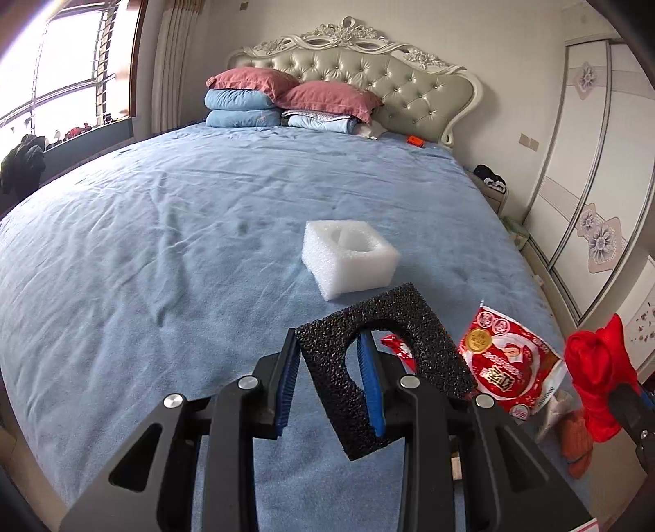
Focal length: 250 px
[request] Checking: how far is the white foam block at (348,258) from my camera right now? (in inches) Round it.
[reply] 10 inches
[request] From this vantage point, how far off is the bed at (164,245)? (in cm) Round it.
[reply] 31 centimeters
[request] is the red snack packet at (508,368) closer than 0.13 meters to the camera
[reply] no
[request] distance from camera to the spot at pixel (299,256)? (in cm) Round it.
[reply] 33 centimeters
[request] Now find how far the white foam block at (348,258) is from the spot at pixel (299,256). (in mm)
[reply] 104 millimeters
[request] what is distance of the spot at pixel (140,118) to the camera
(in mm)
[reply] 1315 millimeters
